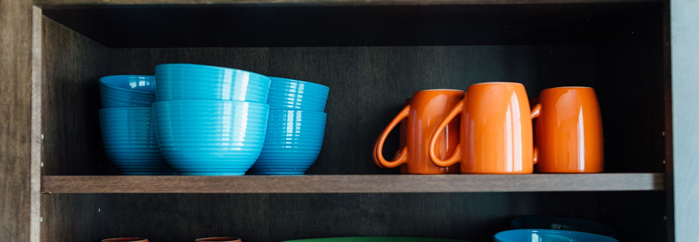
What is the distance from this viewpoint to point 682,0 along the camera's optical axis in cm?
70

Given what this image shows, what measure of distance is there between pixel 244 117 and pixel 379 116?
36 centimetres

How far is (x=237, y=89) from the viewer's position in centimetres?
72

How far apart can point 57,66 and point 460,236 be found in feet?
2.51

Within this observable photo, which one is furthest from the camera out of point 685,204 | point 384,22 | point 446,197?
point 446,197

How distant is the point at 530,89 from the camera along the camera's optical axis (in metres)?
1.00

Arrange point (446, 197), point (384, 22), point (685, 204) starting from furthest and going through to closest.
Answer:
1. point (446, 197)
2. point (384, 22)
3. point (685, 204)

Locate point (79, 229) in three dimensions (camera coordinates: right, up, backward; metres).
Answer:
(-0.47, -0.19, -0.89)

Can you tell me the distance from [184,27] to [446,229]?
612 mm

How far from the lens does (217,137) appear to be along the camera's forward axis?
2.31 ft

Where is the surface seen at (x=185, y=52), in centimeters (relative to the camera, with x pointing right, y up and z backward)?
(-33, 14, -103)

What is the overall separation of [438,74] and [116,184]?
610mm

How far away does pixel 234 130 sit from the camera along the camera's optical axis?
0.71 meters

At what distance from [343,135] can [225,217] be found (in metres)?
0.29

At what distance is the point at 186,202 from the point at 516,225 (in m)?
0.64

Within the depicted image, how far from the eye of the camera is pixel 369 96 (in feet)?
3.33

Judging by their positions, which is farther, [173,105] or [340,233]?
[340,233]

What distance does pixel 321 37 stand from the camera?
943mm

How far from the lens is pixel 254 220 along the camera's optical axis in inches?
40.2

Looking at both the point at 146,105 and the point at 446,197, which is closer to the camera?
the point at 146,105

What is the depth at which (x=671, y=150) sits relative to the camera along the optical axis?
69 cm

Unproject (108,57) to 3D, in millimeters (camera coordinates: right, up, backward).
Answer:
(-482, 126, -1025)

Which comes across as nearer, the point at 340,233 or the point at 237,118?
the point at 237,118
